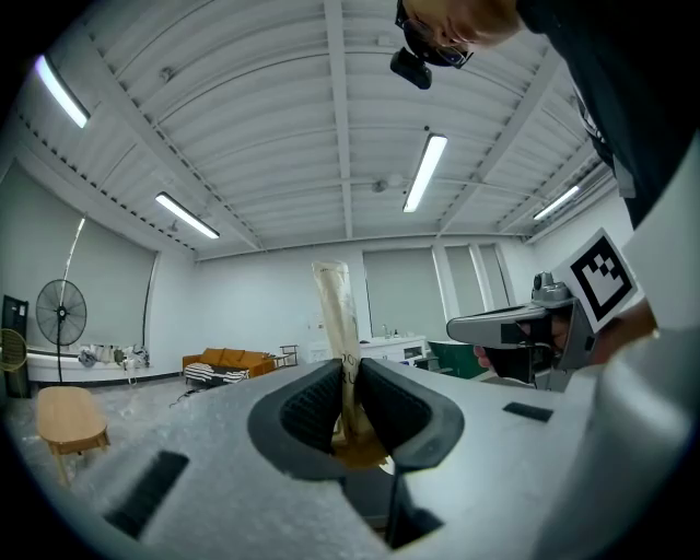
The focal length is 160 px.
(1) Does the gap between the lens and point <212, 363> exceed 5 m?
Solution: No.
